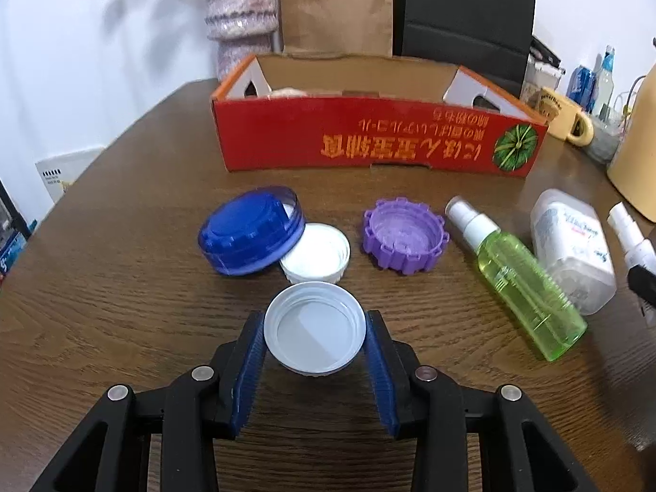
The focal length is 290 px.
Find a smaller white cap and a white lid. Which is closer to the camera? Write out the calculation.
Smaller white cap: pixel (316, 259), depth ~ 16.2 cm
White lid: pixel (314, 328), depth ~ 10.9 cm
Compare the depths: 10.9 < 16.2
Closer to the camera: white lid
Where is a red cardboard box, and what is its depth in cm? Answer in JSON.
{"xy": [373, 140], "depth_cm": 23.5}
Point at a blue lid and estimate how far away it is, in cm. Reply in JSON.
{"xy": [251, 230], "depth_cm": 15.6}
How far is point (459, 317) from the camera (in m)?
0.152
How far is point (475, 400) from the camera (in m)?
0.063
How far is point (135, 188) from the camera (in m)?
0.245
